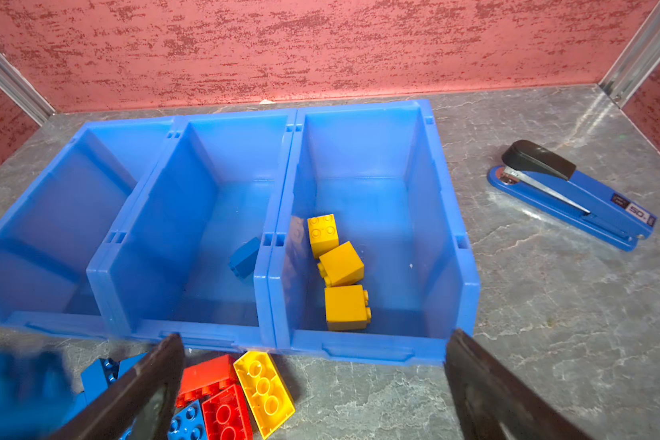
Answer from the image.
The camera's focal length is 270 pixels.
**Which sideways move, left or right, gets the gripper away from the yellow bin near x=467, y=279?**
left

**The loose blue brick near x=243, y=258 moves left: farther from gripper? Return a boolean.**
true

**The loose blue brick near x=243, y=258 is the target. Does the yellow bin near x=467, y=279 need to go farther from the camera or closer to it to reach it? Answer with one word.**
farther

